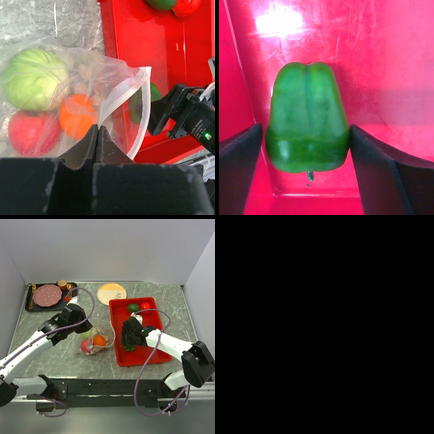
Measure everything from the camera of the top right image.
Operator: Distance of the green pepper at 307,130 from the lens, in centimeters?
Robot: It's 12.1 cm away.
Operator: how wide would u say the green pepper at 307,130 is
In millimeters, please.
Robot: roughly 57 mm
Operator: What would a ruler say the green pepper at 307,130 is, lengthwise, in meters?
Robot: I make the green pepper at 307,130 about 0.080 m.
